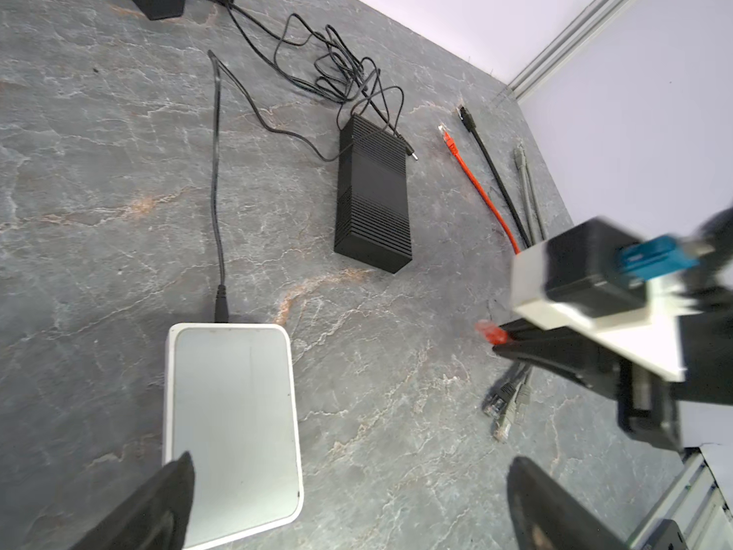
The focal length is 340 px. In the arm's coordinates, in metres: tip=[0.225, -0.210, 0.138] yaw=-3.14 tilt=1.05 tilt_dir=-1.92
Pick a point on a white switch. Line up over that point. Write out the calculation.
White switch: at (233, 425)
Spot straight below the gripper: (233, 482)
Error right in the image ≈ -0.004 m
Error up in the image ≈ 0.025 m
Image right, in the arm's axes = (cos(yaw), sin(yaw)) = (cos(-3.14), sin(-3.14)) = (-1.000, -0.002)
Image up, in the arm's axes = (-sin(yaw), cos(yaw)) = (0.002, -1.000)
Move = error right * image right + error up * image up = -0.004 * (-1.000, -0.002) + 0.025 * (0.002, -1.000) = (0.004, -0.025) m
Target = tip + move = (0.225, -0.210) + (0.004, -0.025) = (0.229, -0.235) m
Length of the move = sqrt(0.004^2 + (-0.025)^2) = 0.025 m
Lined up to begin with (within 0.02 m)? 0.025 >= 0.02, so no
